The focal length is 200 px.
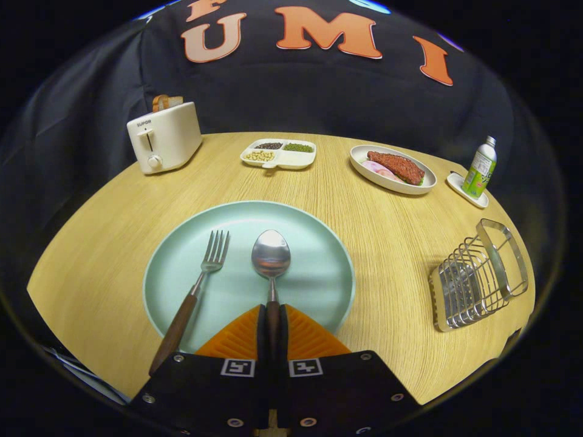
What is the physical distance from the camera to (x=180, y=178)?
0.359m

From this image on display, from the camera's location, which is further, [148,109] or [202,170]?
[148,109]

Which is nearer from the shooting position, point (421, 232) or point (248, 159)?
point (421, 232)

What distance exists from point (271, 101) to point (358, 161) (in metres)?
0.431

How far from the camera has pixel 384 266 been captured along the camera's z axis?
20.3cm

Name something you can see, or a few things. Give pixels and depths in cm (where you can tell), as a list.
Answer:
- spoon (271,258): 19.0 cm
- wire cutlery holder (478,279)
- bottle (480,167)
- table (122,243): 21.0 cm
- small tray (279,153): 40.7 cm
- toaster (164,137): 31.5 cm

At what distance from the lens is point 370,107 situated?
0.547 meters

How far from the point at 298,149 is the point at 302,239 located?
0.292m

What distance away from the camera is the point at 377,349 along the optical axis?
12.6cm

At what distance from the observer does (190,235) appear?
211 mm

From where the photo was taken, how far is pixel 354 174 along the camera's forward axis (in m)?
0.379

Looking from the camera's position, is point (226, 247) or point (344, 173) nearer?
point (226, 247)

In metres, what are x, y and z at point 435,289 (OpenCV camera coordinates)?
(0.161, 0.085, 0.161)

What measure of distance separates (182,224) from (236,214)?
0.069m

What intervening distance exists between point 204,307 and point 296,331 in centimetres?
10.2

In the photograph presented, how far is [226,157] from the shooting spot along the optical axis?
0.438 m

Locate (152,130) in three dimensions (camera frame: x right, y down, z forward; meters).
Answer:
(-0.273, -0.210, 0.291)

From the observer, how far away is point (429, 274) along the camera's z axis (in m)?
0.190
